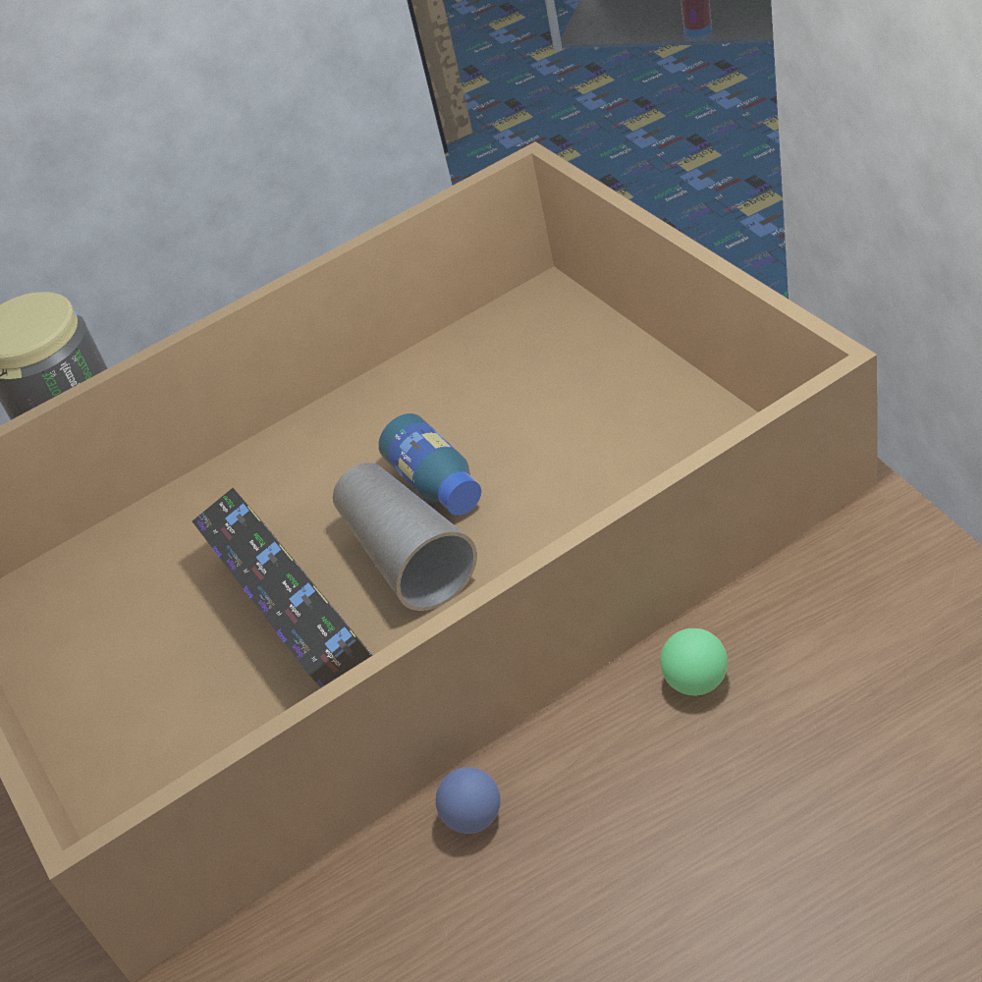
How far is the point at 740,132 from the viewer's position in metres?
2.506

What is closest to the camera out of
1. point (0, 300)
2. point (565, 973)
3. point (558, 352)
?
point (565, 973)

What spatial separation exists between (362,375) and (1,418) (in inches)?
23.47

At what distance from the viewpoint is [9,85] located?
1.413 metres

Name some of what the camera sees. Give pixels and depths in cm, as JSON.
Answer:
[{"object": "box", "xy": [281, 589], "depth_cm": 98.8}, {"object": "ball", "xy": [693, 662], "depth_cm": 89.7}]

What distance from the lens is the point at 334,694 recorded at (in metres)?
0.828

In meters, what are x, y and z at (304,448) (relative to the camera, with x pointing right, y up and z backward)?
(-0.152, 0.035, -1.168)

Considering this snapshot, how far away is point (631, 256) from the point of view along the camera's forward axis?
1141mm

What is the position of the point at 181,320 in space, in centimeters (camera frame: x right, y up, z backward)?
(-35.7, 19.6, -165.4)

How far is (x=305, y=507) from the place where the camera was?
1.118 metres

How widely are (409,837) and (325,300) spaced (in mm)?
464

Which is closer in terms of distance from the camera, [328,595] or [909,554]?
[909,554]

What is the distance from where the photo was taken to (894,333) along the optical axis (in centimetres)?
149.0

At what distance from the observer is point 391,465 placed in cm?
113.3

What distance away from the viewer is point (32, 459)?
3.568ft

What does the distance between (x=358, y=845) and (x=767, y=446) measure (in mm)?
363

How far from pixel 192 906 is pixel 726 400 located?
0.546m
